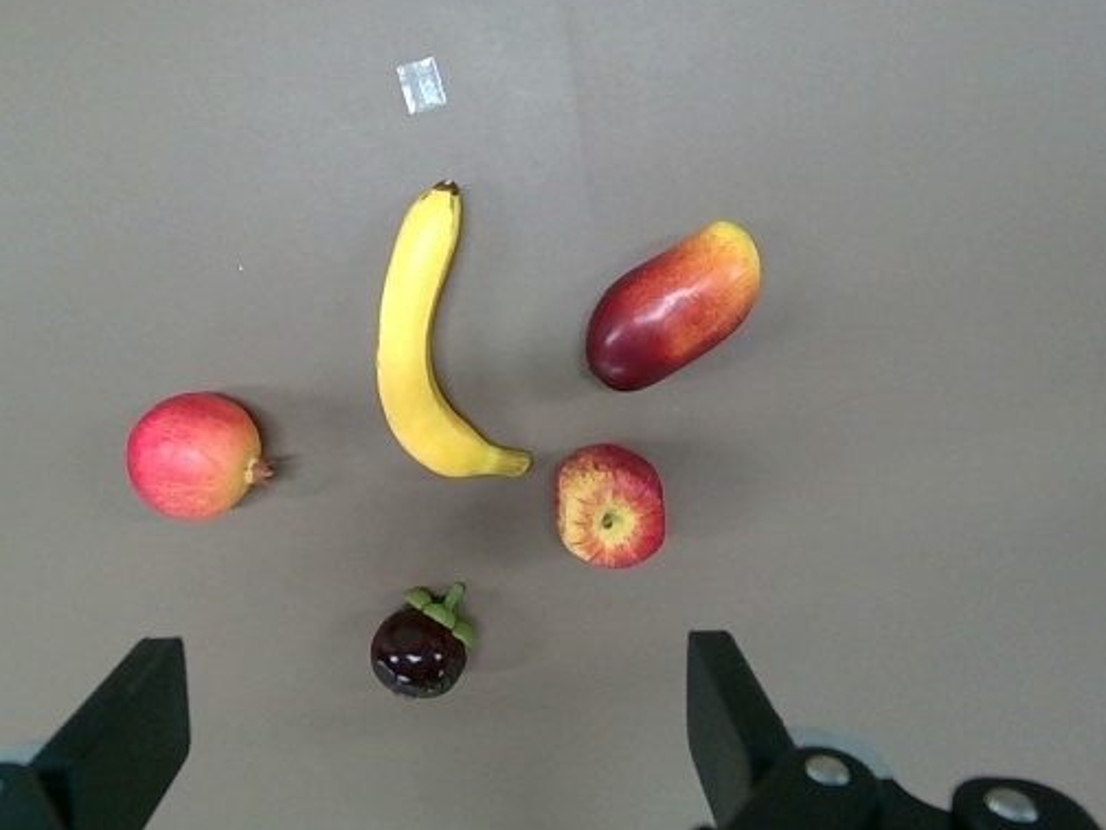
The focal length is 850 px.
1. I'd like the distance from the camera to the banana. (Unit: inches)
21
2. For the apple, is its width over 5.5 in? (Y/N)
N.
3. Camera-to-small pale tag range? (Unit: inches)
20
